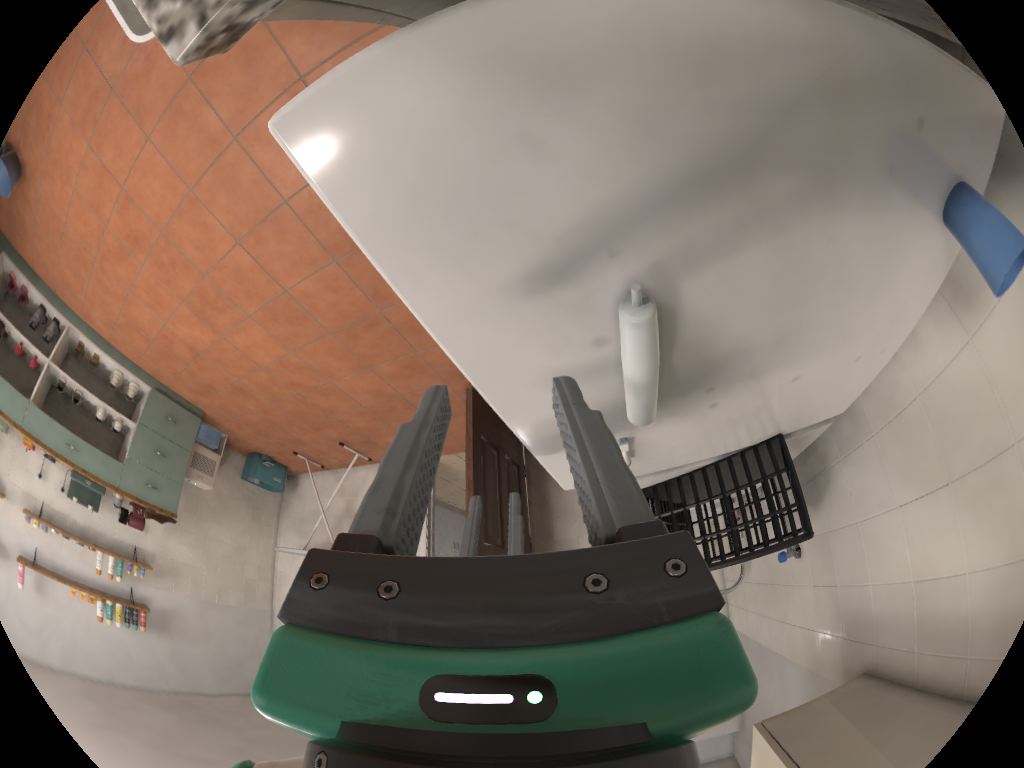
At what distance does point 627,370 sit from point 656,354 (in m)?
0.025

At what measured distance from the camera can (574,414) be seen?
12.8 centimetres

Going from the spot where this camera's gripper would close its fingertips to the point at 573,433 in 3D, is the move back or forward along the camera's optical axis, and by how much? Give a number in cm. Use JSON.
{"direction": "back", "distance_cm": 5.2}

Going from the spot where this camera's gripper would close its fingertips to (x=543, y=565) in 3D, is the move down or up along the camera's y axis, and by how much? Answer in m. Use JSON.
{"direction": "down", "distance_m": 0.027}

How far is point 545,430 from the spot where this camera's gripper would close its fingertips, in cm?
19.0

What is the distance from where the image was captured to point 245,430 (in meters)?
2.172

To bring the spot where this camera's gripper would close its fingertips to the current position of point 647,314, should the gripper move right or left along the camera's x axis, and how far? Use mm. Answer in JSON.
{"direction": "right", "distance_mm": 81}

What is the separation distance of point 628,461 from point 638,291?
1.003 feet

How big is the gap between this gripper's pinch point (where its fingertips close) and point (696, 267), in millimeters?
140

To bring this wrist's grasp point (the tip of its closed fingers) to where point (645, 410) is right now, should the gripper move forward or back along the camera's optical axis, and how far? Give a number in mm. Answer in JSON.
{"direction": "forward", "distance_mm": 97}

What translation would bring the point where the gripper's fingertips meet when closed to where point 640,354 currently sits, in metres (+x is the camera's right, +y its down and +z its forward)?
(0.086, -0.024, 0.033)

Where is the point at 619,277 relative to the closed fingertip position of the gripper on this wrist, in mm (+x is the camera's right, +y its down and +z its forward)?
(68, -68, 16)

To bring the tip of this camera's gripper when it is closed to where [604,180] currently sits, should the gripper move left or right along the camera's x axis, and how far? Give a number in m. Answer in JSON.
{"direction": "right", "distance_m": 0.048}

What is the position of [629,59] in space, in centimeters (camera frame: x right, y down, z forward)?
(4.6, -12.6, 8.3)

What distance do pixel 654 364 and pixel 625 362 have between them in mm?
20

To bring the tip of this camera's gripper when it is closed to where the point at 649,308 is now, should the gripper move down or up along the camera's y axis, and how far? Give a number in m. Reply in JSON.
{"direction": "up", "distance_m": 0.048}

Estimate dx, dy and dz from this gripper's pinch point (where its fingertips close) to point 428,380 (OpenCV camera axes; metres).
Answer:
(-0.433, -0.024, 1.583)

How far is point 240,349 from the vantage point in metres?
1.393

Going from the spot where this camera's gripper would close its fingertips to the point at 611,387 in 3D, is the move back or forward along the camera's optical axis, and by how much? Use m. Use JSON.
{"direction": "forward", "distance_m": 0.117}

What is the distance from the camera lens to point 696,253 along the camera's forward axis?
16.7 centimetres
